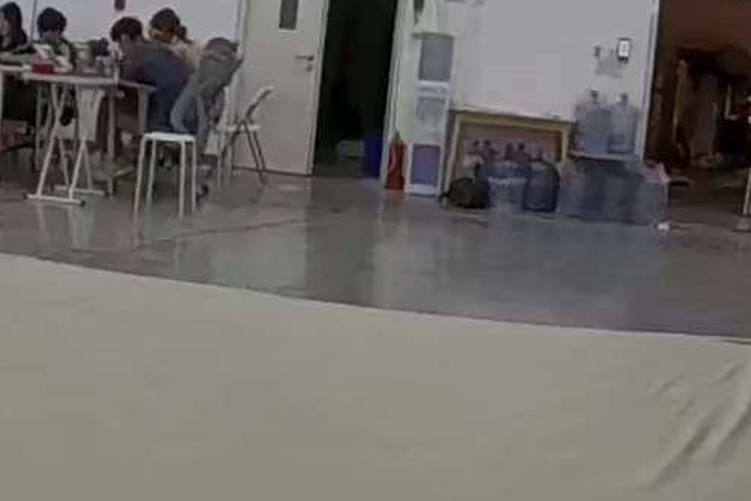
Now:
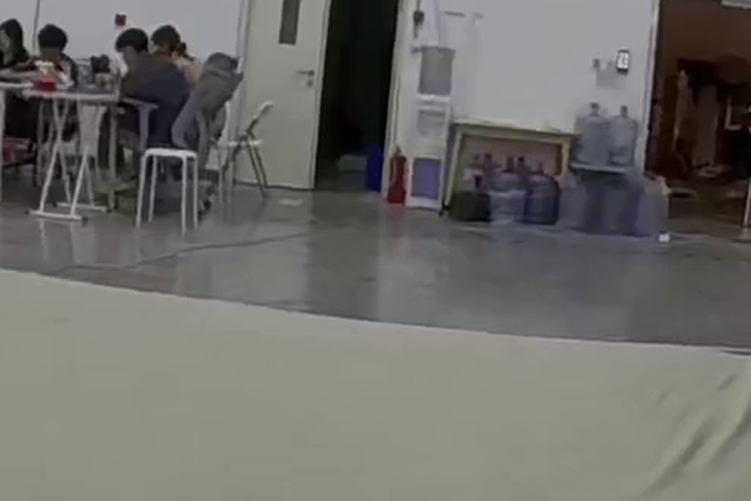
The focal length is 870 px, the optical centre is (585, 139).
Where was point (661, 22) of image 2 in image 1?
[662, 10]
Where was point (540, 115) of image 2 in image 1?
[540, 102]
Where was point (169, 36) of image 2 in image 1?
[168, 20]
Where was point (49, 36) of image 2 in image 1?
[48, 19]
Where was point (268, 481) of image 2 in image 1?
[269, 470]
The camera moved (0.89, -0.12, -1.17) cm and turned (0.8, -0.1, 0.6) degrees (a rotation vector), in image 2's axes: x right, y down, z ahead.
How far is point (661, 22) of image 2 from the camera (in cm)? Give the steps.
Same point in image 1: (662, 10)
Lens distortion: small
Without the rotation = (662, 10) rotated by (-0.8, 0.1, -0.6) degrees = (662, 22)
Shift in x = 662 - 661 = 1 px, too small to triangulate
Depth by eye ≈ 749.5 cm
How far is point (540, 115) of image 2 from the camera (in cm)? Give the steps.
Same point in image 1: (540, 102)
Lens distortion: small
Without the rotation = (540, 102) rotated by (-0.8, 0.1, -0.6) degrees = (541, 115)
Shift in x = 541 - 540 = 1 px, too small to triangulate
Depth by eye ≈ 725.2 cm
